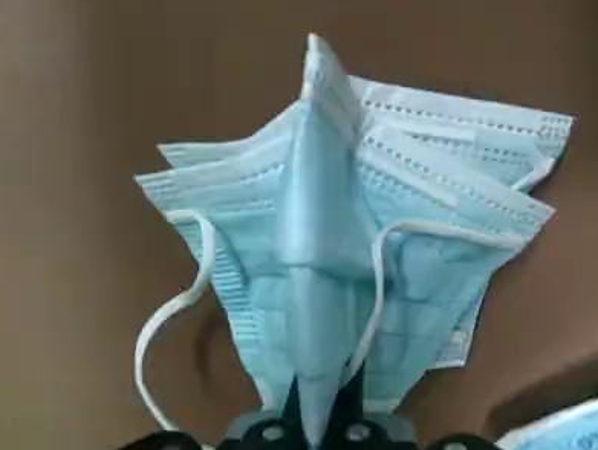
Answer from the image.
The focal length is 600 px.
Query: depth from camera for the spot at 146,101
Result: 0.167 meters
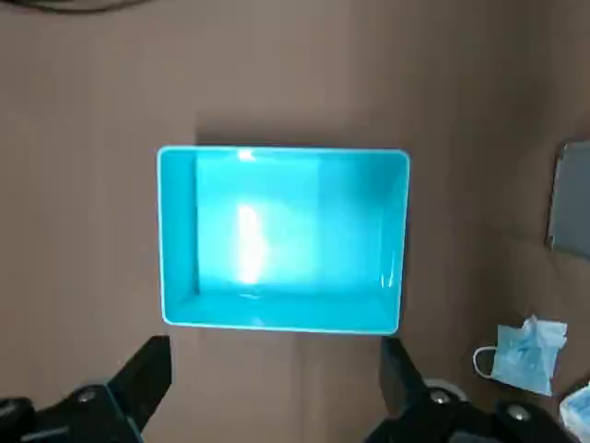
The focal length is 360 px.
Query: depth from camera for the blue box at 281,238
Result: 0.569 meters
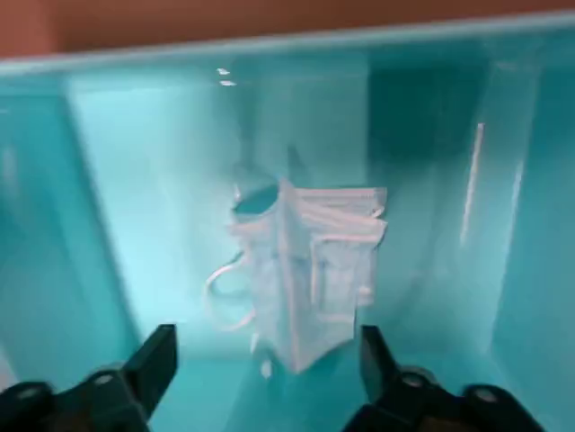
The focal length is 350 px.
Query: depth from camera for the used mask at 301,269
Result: 0.233 meters
